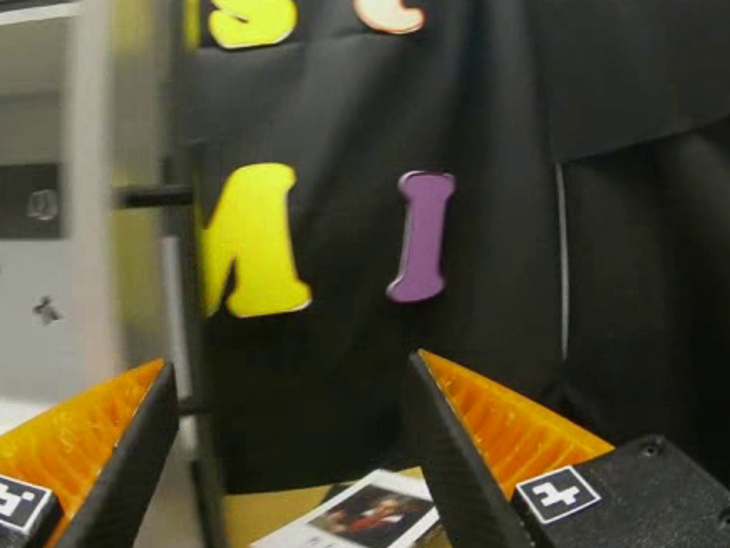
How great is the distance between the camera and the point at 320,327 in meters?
0.95

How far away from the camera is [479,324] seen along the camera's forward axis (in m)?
1.02

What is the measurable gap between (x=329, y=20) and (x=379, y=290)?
0.58m

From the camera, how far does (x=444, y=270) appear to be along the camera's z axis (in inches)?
39.40

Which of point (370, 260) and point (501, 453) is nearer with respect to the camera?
point (501, 453)

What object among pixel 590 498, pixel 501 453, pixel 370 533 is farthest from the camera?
pixel 370 533

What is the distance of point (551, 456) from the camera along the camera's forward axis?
0.334 ft

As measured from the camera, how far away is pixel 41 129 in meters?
0.58

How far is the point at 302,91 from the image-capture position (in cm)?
84.9

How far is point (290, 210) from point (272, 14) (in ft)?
1.36

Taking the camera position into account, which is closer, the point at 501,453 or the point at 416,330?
the point at 501,453

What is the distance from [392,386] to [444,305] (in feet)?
0.69

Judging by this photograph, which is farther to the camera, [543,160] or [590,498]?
[543,160]

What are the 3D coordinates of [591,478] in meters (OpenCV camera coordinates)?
(0.047, 0.048, 0.083)

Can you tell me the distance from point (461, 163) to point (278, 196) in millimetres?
370

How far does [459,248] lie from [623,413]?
53.6cm

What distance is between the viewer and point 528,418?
118 mm

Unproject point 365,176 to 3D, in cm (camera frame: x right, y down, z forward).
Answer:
(0.3, -19.9, 91.2)

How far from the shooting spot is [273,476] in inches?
39.23

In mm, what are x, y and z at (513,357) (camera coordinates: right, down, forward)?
(328, 216, 1060)

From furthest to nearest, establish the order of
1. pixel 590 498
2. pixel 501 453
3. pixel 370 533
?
pixel 370 533 → pixel 501 453 → pixel 590 498

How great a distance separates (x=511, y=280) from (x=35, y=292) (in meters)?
0.87

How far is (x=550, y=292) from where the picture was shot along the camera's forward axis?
3.411ft
